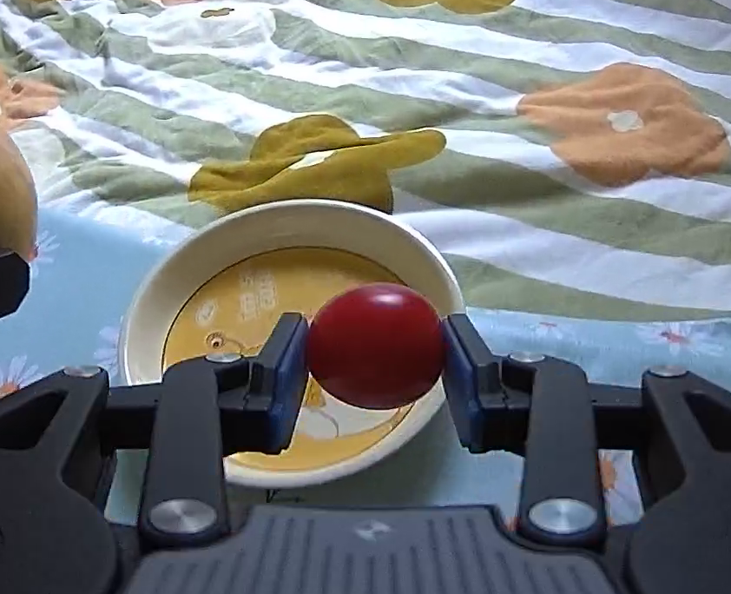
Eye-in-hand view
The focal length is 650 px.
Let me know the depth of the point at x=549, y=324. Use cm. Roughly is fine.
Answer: It's 40 centimeters away.
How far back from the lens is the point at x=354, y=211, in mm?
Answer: Looks like 415 millimeters.
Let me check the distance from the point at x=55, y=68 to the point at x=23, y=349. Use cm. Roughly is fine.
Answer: About 79 centimeters apart.
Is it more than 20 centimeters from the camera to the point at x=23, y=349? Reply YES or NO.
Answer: YES
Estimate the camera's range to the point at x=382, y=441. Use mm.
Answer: The depth is 318 millimeters.
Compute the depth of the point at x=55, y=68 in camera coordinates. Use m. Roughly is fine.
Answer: 0.99 meters.
